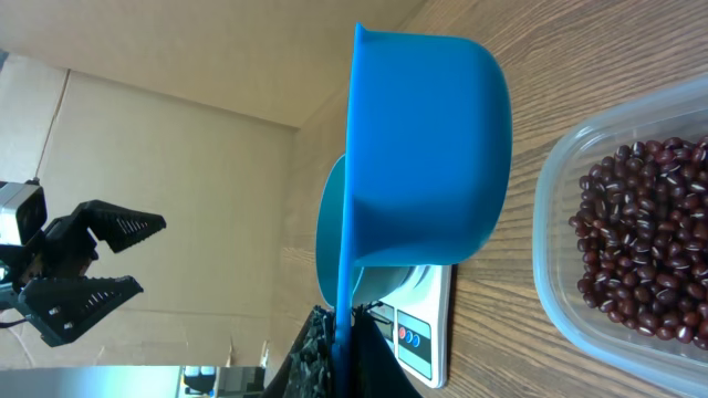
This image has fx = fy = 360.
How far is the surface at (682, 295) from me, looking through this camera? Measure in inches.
Roughly 6.4 in
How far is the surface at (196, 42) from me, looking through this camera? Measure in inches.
Roughly 25.2 in
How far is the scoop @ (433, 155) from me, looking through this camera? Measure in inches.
Roughly 3.6 in
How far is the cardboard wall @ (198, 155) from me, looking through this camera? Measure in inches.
Roughly 37.3 in
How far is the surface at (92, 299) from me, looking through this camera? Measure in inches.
Roughly 12.4 in
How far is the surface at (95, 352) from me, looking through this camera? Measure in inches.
Roughly 35.4 in
